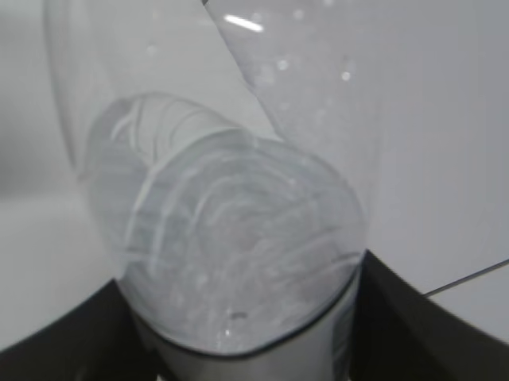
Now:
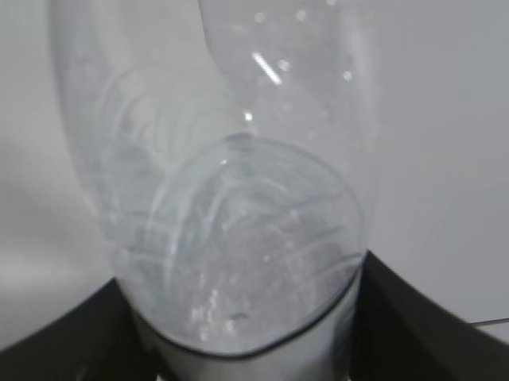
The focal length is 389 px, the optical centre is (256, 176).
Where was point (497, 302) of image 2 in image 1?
out of view
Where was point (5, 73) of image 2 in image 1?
[49, 131]
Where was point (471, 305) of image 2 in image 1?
out of view
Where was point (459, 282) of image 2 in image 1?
out of view
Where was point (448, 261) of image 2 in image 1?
out of view
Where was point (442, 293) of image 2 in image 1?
out of view
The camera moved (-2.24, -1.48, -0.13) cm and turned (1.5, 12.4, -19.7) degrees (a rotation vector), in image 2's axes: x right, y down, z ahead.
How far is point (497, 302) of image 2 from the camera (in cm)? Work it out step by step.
Match in image 1: out of view, so can't triangulate
Depth by eye ~ 31.3 cm
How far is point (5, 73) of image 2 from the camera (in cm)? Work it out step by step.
Match in image 1: (49, 131)
Lens distortion: small
Without the rotation = (49, 131) rotated by (-1.5, -12.4, 19.7) degrees = (-40, 43)
Parallax in x = -40 - 5 = -45 px
Pixels from centre = -40 - 256 = -296 px
Depth = (focal length * move right - pixels from centre * move ahead) / parallax = (389 * (-2.24) - (-296) * (-0.13)) / (-45) = (-871.36 - 38.48) / (-45) = -909.84 / (-45) = 20.2 cm
